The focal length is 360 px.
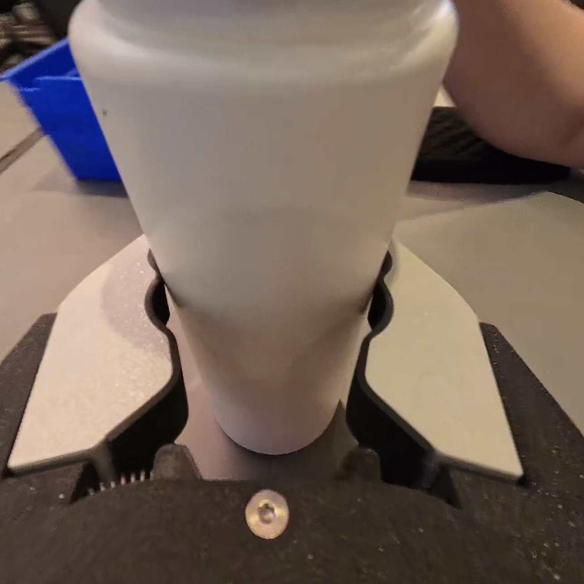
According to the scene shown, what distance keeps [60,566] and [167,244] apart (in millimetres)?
54

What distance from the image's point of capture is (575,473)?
65 millimetres

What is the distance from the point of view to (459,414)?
0.072m

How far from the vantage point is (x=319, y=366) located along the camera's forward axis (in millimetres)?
116

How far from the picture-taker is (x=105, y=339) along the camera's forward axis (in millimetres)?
80

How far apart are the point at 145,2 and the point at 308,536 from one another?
7.2 centimetres

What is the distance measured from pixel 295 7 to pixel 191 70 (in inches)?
0.59

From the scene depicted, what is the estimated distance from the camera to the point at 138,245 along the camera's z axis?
0.364 feet

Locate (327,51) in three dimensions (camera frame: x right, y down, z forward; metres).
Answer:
(0.004, -0.032, 0.045)

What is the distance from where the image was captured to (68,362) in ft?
0.243

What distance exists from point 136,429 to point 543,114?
33.7 centimetres

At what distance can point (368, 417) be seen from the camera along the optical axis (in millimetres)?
75

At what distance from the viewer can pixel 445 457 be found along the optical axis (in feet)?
0.214

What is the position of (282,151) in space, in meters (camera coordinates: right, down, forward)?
(-0.002, -0.022, 0.053)

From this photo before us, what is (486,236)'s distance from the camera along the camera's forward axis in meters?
0.294

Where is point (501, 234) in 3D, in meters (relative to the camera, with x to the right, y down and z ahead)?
(0.164, -0.048, 0.295)

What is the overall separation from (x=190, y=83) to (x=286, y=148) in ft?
0.052
